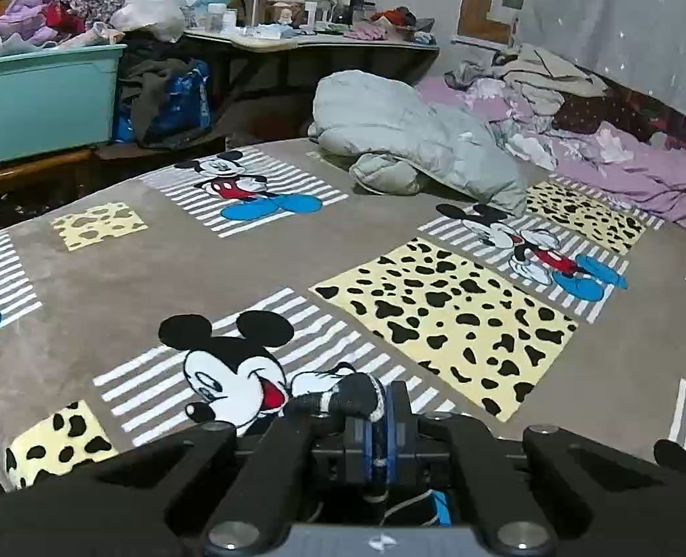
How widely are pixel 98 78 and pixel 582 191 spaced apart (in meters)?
1.344

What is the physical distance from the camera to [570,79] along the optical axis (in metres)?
1.386

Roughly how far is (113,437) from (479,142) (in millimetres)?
880

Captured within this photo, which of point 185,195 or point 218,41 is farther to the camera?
point 218,41

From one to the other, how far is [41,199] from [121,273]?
2.848 ft

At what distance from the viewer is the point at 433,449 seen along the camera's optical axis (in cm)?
9.5

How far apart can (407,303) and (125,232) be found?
44.3cm

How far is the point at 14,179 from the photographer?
3.666 feet

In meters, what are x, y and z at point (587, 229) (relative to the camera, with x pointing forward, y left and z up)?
(0.942, -0.513, 0.103)

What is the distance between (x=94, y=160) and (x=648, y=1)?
5.969ft

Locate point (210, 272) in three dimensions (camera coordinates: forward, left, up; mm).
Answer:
(651, 179, 8)

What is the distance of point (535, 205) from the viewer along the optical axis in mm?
1026

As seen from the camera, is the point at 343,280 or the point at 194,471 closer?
the point at 194,471

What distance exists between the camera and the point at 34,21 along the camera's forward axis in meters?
1.077

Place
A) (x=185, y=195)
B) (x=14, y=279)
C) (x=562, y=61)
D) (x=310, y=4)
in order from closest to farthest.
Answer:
1. (x=14, y=279)
2. (x=185, y=195)
3. (x=562, y=61)
4. (x=310, y=4)

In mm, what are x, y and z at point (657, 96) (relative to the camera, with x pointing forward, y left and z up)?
(1316, -1041, 613)

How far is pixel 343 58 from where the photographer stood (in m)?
2.119

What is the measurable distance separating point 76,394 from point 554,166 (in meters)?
1.246

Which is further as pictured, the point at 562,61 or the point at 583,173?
the point at 562,61

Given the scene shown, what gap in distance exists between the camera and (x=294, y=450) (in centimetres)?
8.5

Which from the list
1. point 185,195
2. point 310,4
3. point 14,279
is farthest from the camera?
point 310,4

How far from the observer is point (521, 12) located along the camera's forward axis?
1560 millimetres

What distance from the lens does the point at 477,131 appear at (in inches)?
39.55
